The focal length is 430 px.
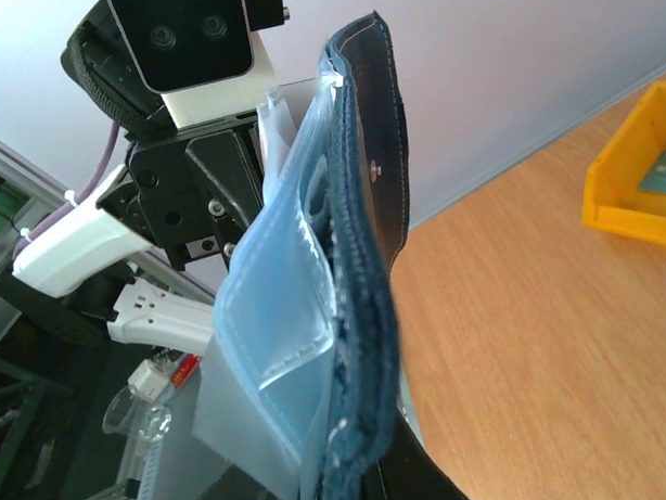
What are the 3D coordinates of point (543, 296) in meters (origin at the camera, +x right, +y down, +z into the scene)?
(0.250, 0.055, 0.505)

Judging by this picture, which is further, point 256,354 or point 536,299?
point 536,299

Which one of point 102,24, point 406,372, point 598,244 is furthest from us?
point 406,372

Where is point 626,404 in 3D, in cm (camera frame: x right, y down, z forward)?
(27.1, 14.2, 39.3)

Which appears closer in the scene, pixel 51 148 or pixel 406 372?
pixel 406 372

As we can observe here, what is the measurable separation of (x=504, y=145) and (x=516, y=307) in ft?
1.046

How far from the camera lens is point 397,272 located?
26.93 inches

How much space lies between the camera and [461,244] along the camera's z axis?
0.634 metres

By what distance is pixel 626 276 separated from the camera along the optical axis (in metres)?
0.460

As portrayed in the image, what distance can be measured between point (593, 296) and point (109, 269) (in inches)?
21.14

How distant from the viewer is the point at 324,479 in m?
0.060

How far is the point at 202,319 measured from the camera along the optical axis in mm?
487

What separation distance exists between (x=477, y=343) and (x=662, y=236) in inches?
8.75

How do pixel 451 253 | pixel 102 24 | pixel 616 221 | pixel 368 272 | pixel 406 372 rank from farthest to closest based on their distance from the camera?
pixel 451 253 → pixel 406 372 → pixel 616 221 → pixel 102 24 → pixel 368 272

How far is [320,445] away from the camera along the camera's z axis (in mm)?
62

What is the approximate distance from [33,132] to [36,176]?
0.070m

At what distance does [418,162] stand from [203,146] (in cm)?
60.0

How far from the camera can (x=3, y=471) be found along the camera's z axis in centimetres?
274.8

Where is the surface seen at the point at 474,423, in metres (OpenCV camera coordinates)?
(0.155, 0.190, 0.468)

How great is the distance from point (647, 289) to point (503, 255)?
0.169 metres

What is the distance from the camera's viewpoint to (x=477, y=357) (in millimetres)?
512

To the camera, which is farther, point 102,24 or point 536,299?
point 536,299

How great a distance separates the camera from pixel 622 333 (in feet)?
1.411
